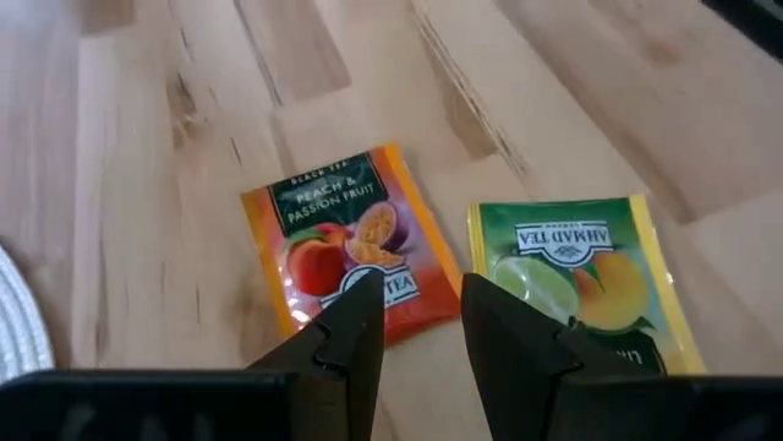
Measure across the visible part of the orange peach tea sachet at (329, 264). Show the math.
Actual size ≈ 6.3 cm
Edge pixels: (271, 285), (436, 227)
Size in the image = √((436 - 271)² + (285 - 227)²) = 175 px
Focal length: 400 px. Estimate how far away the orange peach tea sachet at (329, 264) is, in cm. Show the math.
Distance = focal length · actual size / size in the image = 400 · 6.3 / 175 = 14.4 cm
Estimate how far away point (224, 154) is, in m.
0.175
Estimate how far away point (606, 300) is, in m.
0.128
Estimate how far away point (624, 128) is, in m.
0.167
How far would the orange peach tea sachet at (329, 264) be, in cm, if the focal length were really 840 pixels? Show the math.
Distance = focal length · actual size / size in the image = 840 · 6.3 / 175 = 30.2 cm
